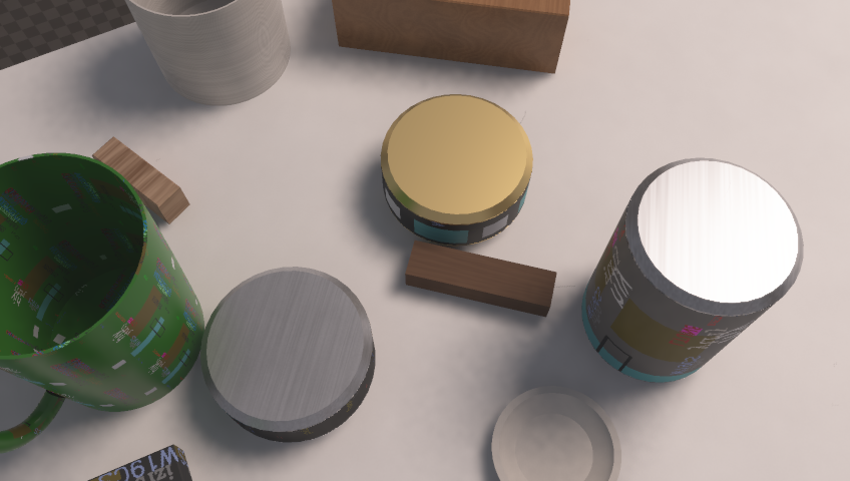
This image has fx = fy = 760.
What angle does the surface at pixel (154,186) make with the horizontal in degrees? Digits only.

0

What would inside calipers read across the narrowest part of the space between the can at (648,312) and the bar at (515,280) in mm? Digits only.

17

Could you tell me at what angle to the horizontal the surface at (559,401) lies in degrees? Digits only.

41

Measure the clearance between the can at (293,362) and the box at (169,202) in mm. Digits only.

72

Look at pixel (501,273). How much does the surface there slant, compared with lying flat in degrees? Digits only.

0

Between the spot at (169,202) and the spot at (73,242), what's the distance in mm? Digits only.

57

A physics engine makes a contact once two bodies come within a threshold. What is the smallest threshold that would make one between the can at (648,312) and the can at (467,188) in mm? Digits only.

54

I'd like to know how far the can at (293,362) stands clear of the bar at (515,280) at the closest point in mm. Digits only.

31

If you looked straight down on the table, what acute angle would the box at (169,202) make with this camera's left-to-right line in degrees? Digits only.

38

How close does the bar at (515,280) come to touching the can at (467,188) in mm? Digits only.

6

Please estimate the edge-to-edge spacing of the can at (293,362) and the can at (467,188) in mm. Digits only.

54

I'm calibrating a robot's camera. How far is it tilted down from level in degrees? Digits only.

64

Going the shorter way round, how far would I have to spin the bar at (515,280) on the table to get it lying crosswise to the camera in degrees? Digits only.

14

